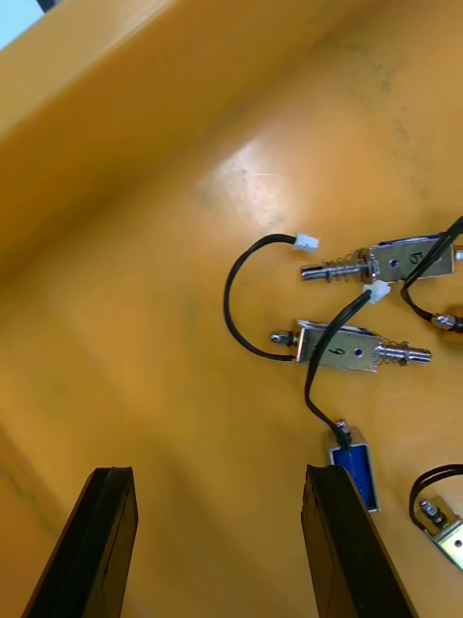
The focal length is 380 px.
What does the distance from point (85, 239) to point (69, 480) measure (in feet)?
0.342

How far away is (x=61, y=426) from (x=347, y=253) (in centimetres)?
13.9

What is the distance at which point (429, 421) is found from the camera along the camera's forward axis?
0.155 meters

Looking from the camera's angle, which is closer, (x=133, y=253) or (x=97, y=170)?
(x=97, y=170)

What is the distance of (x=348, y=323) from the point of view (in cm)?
15.1

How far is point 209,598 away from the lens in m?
0.169

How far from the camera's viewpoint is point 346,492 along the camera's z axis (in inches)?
3.53

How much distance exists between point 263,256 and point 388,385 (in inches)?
2.89

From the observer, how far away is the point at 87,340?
0.515ft

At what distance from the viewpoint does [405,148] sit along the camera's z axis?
14.3 cm

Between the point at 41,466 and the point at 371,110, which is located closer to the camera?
the point at 371,110

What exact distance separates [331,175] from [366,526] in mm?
117

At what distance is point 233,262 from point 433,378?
9.4cm

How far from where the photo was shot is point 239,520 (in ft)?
0.538

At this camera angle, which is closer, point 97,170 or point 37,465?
point 97,170

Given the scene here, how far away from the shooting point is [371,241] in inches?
5.81

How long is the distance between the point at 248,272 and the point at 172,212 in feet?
0.125

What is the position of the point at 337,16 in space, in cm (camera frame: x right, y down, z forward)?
(4.1, -10.2, 13.5)

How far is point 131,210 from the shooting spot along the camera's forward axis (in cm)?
15.0

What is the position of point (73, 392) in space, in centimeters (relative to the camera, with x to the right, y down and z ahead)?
(-6.3, 3.9, 16.0)

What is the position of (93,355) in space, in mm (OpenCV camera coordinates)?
(-54, 23, 158)
